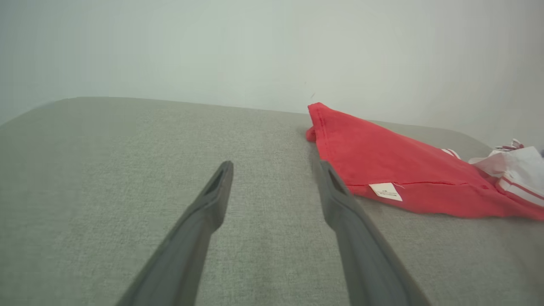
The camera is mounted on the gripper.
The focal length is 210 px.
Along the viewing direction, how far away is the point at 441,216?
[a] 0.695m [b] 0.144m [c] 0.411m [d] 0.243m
d
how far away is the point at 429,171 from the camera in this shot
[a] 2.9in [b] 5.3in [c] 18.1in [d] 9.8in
d
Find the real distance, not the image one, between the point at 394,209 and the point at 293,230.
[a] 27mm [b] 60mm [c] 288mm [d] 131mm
d
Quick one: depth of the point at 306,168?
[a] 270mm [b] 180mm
a
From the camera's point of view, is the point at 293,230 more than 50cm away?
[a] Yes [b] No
b
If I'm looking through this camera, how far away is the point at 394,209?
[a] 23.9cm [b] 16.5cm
a
